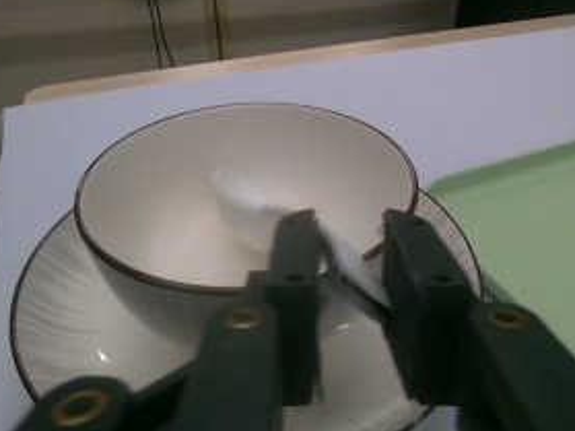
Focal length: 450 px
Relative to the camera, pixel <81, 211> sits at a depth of 14.6 cm.
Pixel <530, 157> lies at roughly 28.3 cm from the camera.
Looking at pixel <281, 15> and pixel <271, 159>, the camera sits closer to pixel <271, 159>.
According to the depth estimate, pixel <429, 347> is 7.0 cm from the camera.
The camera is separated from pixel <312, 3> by 154.4 cm.
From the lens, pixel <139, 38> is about 135.4 cm away.
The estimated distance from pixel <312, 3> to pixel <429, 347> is 165.6 cm.
